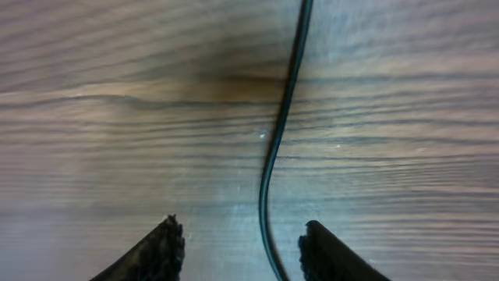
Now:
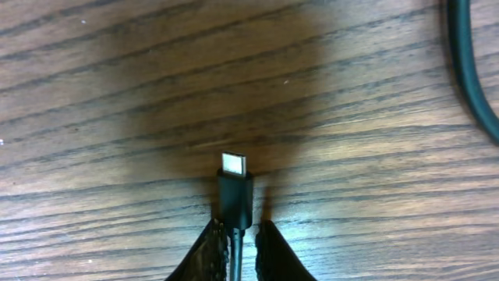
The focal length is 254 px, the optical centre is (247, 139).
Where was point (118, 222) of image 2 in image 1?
[376, 110]
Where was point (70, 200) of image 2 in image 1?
[347, 87]
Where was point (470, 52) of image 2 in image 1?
out of view
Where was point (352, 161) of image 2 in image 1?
out of view
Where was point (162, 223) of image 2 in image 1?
[410, 114]
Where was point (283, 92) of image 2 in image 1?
out of view
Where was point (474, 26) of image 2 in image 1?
out of view
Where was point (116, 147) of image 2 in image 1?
[403, 43]
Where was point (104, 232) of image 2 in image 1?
[361, 118]
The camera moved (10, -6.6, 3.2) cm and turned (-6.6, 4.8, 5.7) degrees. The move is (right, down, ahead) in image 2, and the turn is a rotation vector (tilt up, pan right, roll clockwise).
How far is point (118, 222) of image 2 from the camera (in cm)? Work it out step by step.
Match in image 1: (376, 110)
Lens distortion: small
Corrected for the turn = (376, 110) rotated by (6.6, -4.8, -5.7) degrees = (348, 70)
Shift in x = 348 - 118 = 230 px
Pixels from centre = 348 - 247 = 101 px
Depth = (focal length × move right - pixels from centre × move ahead) / shift = (254 × 10 - 101 × 3.2) / 230 = (2540 - 323.2) / 230 = 2216.8 / 230 = 9.6 cm
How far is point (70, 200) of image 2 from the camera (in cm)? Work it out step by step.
Match in image 1: (347, 87)
Lens distortion: small
Corrected for the turn = (347, 87) rotated by (6.6, -4.8, -5.7) degrees = (319, 49)
Shift in x = 319 - 70 = 249 px
Pixels from centre = 319 - 247 = 72 px
Depth = (focal length × move right - pixels from centre × move ahead) / shift = (254 × 10 - 72 × 3.2) / 249 = (2540 - 230.4) / 249 = 2309.6 / 249 = 9.3 cm
